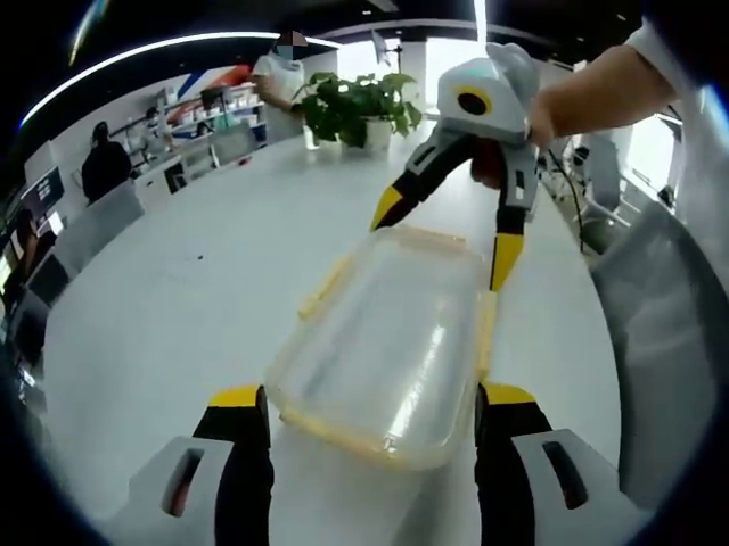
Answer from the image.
<question>Pixel (214, 436) and the white counter located at (172, 307): which of them is farther from the lens?
a: the white counter located at (172, 307) b: pixel (214, 436)</question>
<answer>a</answer>
<question>Pixel (560, 237) and pixel (310, 454): which of them is farther from the lens?
a: pixel (560, 237) b: pixel (310, 454)</question>
<answer>a</answer>
<question>Pixel (236, 221) and pixel (432, 188): which of them is farther from the lens?
a: pixel (432, 188) b: pixel (236, 221)</question>
<answer>b</answer>
<question>Pixel (319, 185) and pixel (534, 127): which of them is farther from the lens?
a: pixel (319, 185) b: pixel (534, 127)</question>
<answer>a</answer>
<question>Calculate the distance from pixel (319, 185) to the white counter located at (172, 307).
a: 682 millimeters b: 1223 millimeters c: 212 millimeters d: 380 millimeters</question>
<answer>d</answer>
